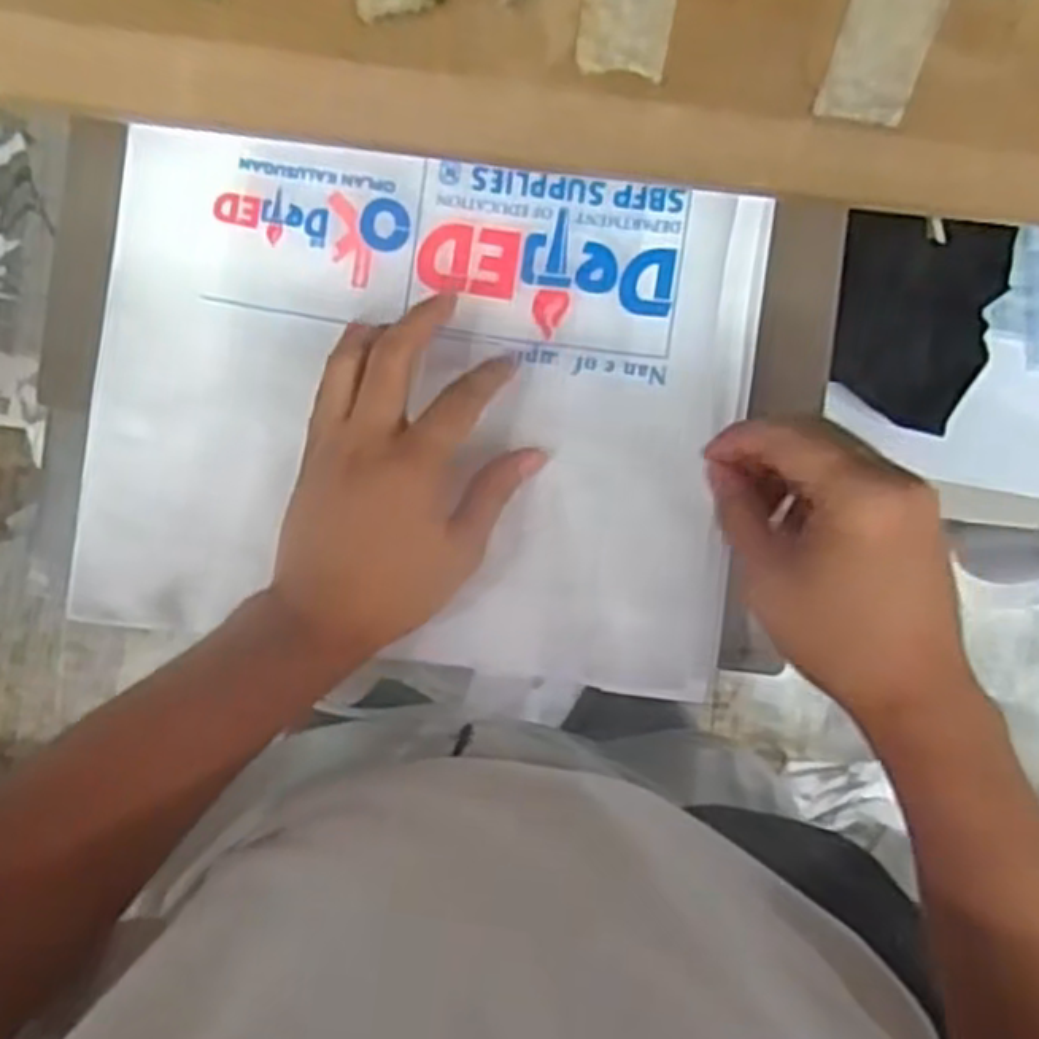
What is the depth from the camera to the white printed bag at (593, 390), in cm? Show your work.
Opposite edges: (102, 328), (747, 408)
Physical span across the line of sight ≈ 29.8 cm
Apparent span = sqrt((747 - 102)^2 + (408 - 328)^2) = 650 px
Focal length ≈ 1080 px
Depth = focal length * physical span / apparent span = 1080 * 29.8 / 650 = 49.5 cm
